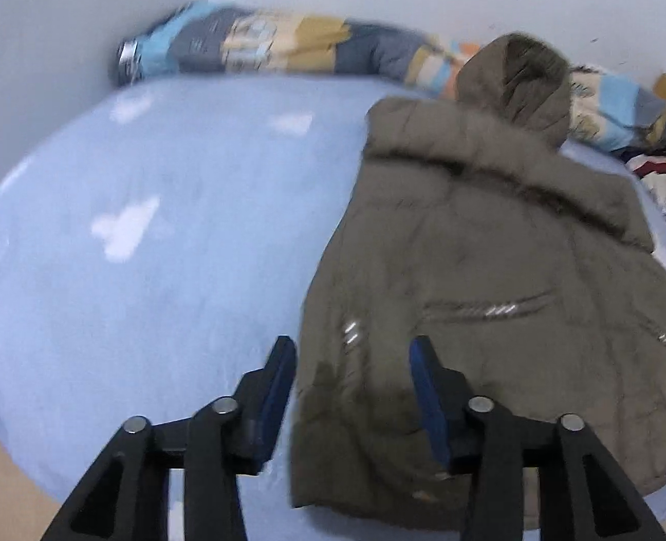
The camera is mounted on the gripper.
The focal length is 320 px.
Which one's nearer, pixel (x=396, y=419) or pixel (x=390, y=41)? pixel (x=396, y=419)
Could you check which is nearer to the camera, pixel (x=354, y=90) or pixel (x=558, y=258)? pixel (x=558, y=258)
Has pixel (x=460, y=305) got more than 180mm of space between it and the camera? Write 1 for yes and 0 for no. 1
